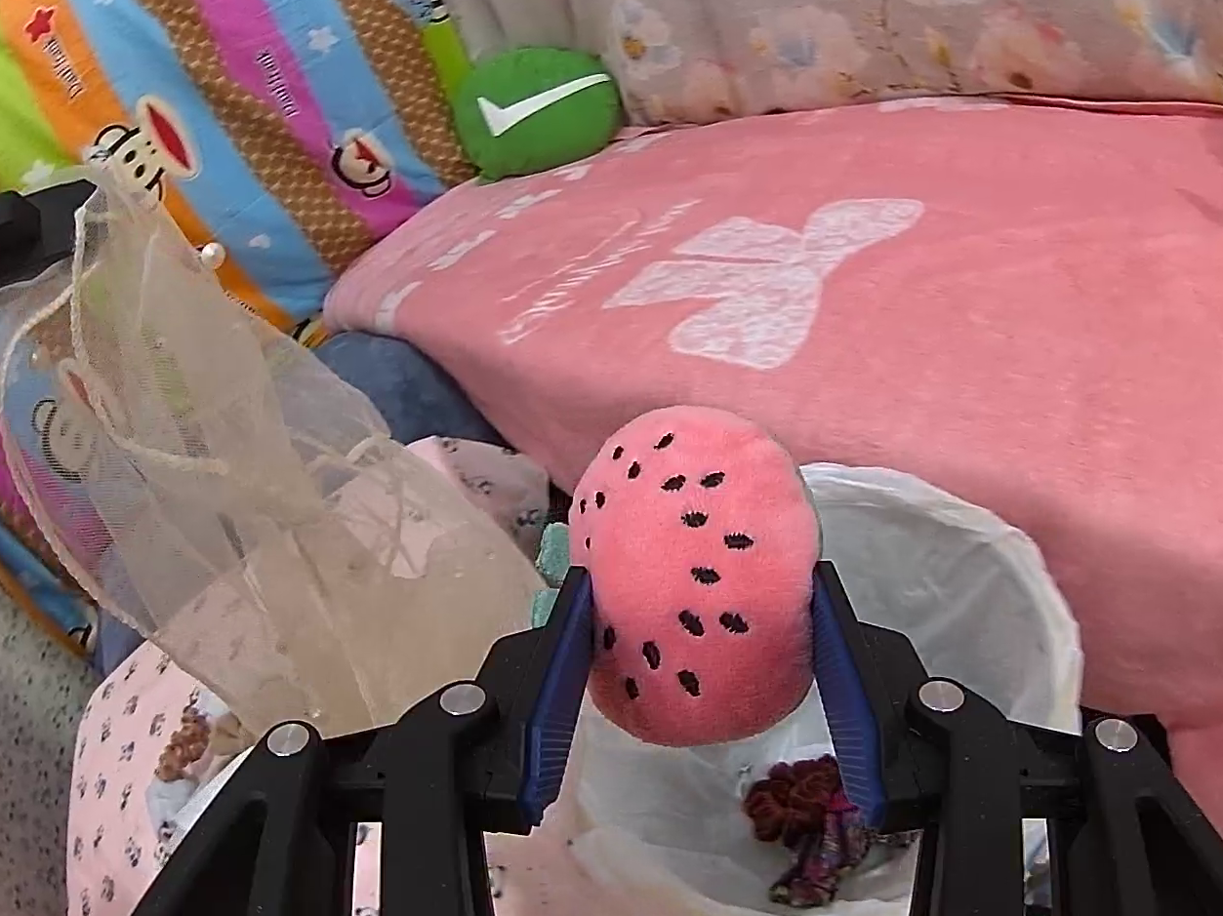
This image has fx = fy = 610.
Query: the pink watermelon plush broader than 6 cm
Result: no
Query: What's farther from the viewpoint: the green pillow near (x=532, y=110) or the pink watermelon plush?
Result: green pillow
